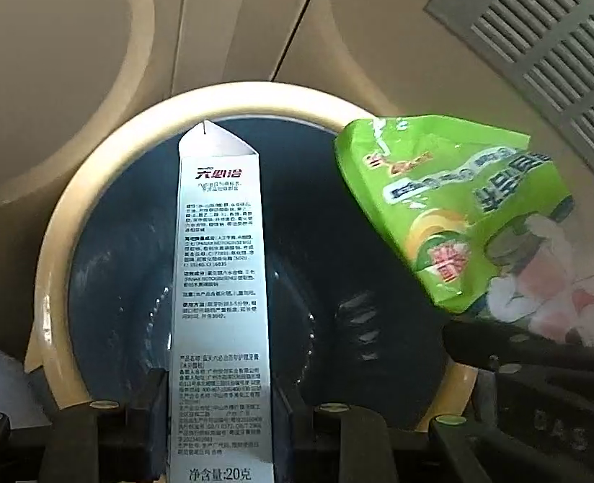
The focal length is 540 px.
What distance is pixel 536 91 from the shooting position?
0.855 ft

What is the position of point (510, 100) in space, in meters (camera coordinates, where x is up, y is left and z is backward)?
(0.078, -0.121, -0.278)

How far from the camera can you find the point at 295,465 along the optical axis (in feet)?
0.33

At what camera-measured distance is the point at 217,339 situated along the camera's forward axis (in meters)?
0.14

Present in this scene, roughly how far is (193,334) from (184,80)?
269mm

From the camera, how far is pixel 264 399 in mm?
134

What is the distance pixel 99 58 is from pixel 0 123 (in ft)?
0.21

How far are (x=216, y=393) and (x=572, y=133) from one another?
0.782ft

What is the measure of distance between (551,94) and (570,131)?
2.4 cm

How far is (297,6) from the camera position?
320mm

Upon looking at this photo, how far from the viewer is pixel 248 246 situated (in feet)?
0.53

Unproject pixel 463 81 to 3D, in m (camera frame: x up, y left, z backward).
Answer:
(0.091, -0.097, -0.289)

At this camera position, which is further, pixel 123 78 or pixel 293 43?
pixel 293 43

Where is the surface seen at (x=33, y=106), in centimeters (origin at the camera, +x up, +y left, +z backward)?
(6.2, 11.6, -21.5)

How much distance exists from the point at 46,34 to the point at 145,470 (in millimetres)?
170

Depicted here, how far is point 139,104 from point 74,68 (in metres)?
0.10

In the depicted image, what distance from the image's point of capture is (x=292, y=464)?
0.10 meters

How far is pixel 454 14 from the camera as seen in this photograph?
0.838ft

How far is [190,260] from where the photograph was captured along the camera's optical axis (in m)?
0.16

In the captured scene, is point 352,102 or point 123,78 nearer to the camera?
point 123,78
